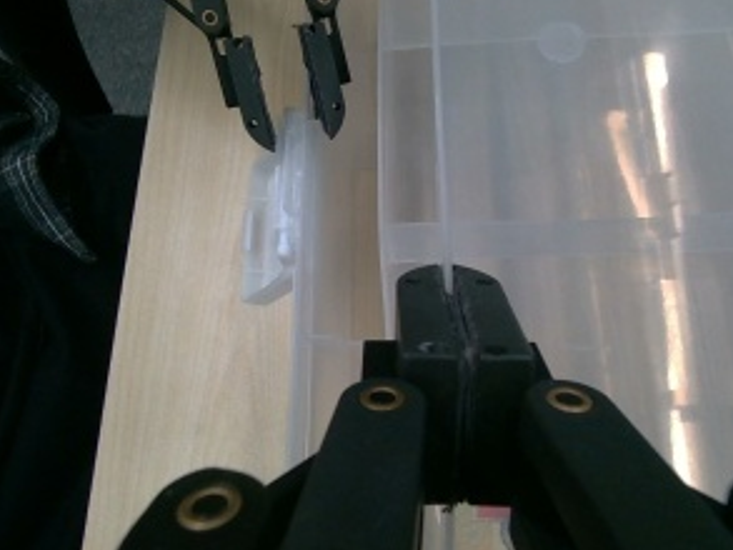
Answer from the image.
what depth is the spot at pixel <374, 413> at
a: 0.007 m b: 0.068 m c: 0.032 m d: 0.015 m
Answer: b
what is distance between the spot at pixel <666, 38> and the spot at pixel <13, 448>
a: 0.752 m b: 0.261 m c: 0.443 m d: 1.279 m
Answer: c
What's the depth to the spot at pixel <666, 38>?
a: 0.055 m b: 0.276 m c: 0.094 m d: 0.161 m
Answer: b
How far into the scene is the spot at pixel <211, 228>, counting from the camera?
a: 0.485 m b: 0.310 m
Answer: b
From where this photo was taken, how far away is the spot at pixel <674, 253>?
a: 0.257 m b: 0.516 m
Answer: a
What is the depth value of the spot at pixel <203, 388>?
a: 0.495 m b: 0.281 m c: 0.873 m
Answer: b
camera to the spot at pixel <13, 448> distance pls
a: 0.511 m b: 0.340 m
Answer: b
